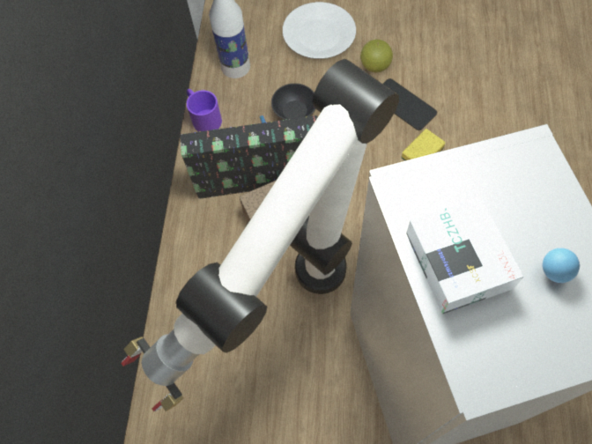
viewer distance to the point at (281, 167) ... 1.3 m.
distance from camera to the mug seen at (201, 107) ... 1.5 m.
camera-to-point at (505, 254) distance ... 0.7 m.
